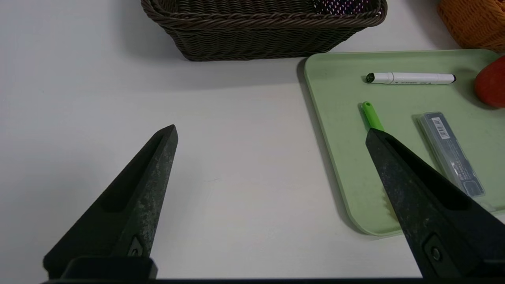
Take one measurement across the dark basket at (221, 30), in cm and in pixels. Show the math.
Actual size ≈ 24.0 cm
Edges: (165, 30), (360, 30)
Apparent size = 360 - 165 = 195 px
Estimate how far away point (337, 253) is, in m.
0.28
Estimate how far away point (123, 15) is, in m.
0.39
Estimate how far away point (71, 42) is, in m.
0.35
